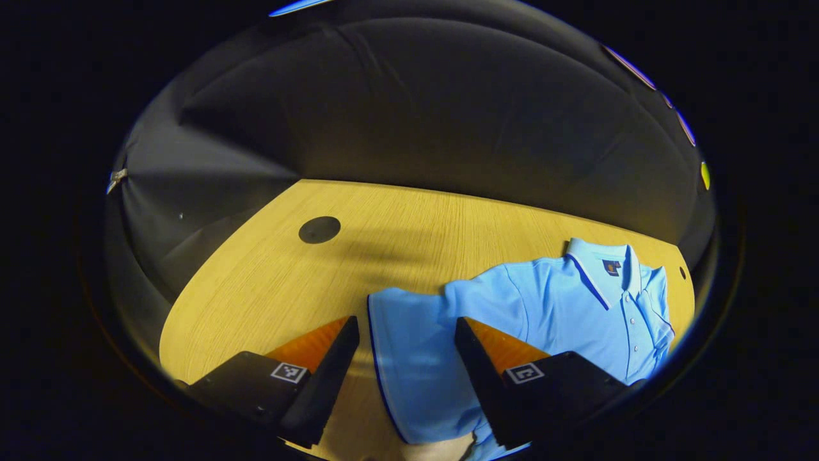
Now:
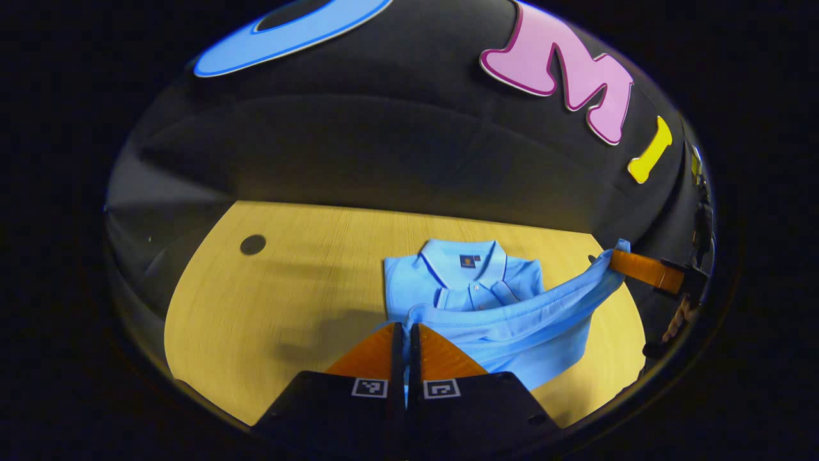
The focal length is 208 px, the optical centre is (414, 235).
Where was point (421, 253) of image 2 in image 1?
[569, 256]
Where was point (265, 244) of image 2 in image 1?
[338, 231]
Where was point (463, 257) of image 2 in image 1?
[606, 263]
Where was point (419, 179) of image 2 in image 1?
[570, 154]
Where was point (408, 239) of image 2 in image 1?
[550, 237]
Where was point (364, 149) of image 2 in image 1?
[514, 99]
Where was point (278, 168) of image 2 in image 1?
[374, 120]
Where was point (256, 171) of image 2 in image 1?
[336, 126]
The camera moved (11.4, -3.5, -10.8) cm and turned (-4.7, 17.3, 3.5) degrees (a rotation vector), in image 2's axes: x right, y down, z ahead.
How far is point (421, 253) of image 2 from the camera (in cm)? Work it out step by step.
In image 1: (569, 256)
Lens distortion: too large to triangulate
Depth ≈ 36.0 cm
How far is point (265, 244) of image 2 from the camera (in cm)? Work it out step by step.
In image 1: (338, 231)
Lens distortion: too large to triangulate
Depth ≈ 30.2 cm
